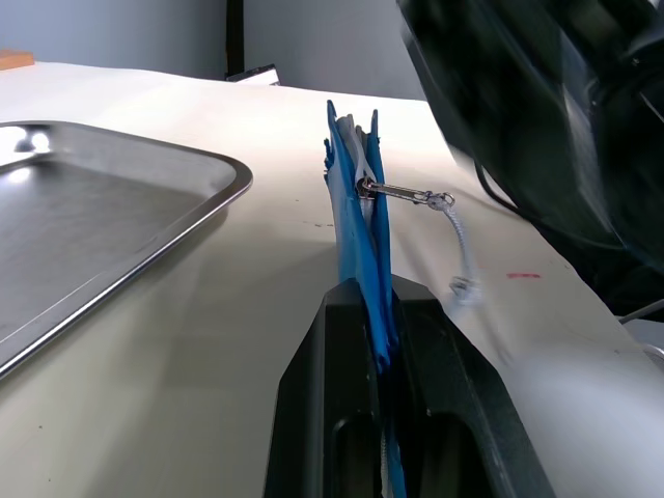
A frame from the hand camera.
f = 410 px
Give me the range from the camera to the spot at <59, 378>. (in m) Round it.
Roughly 0.14 meters
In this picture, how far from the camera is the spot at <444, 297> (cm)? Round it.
Roughly 21 centimeters
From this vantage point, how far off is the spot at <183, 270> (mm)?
Roughly 207 millimeters
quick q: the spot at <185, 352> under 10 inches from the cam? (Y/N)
Y
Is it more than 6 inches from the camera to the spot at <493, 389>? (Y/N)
N
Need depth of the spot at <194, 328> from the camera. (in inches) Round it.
Roughly 7 inches
